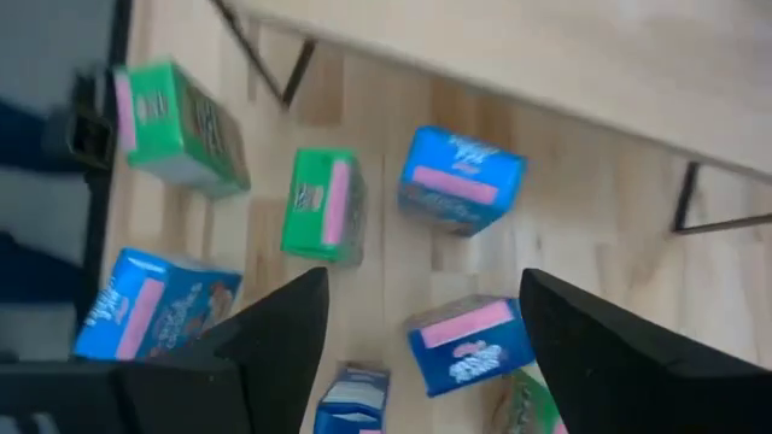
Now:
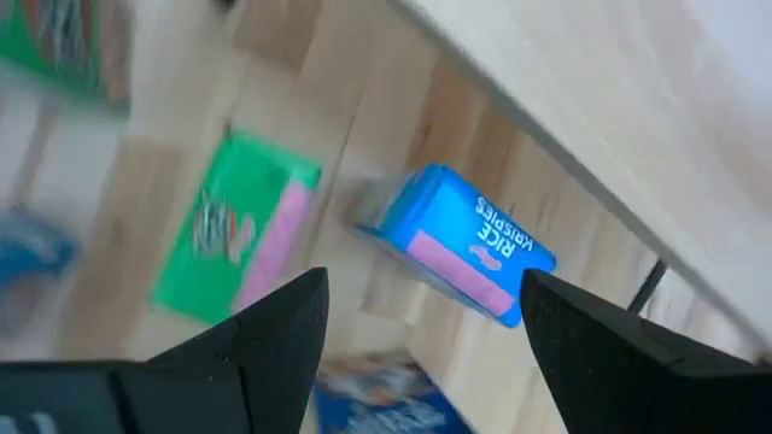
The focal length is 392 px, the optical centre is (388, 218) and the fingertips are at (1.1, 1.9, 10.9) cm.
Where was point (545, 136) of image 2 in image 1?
[473, 87]
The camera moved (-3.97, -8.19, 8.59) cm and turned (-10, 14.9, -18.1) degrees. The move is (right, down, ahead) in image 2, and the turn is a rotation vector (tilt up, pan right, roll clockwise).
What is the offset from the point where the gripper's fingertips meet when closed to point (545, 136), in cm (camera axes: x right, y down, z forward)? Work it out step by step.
Same point in image 1: (473, 87)
Lens distortion: small
With the camera's turn undone = (473, 87) rotated by (10, -14.9, 18.1) degrees = (422, 32)
Parallax in x = 422 − 545 = -123 px
Pixels from centre = 422 − 388 = 34 px
Depth = (focal length × move right − pixels from centre × move ahead) ÷ parallax = (392 × (-3.97) − 34 × 8.59) ÷ (-123) = (-1556.24 − 292.06) ÷ (-123) = -1848.3 ÷ (-123) = 15.0 cm
Right of the camera = (x − centre x) × depth ÷ focal length = (545 − 388) × 15.0 ÷ 392 = 6.0 cm
Down from the camera = (y − centre y) × depth ÷ focal length = (136 − 218) × 15.0 ÷ 392 = -3.1 cm
From the fingertips = (right, down, depth) − fingertips = (6.0, -3.1, 15.0) − (1.1, 1.9, 10.9) = (4.9, -5.0, 4.1) cm
Would closing now pinch that exact spot? no
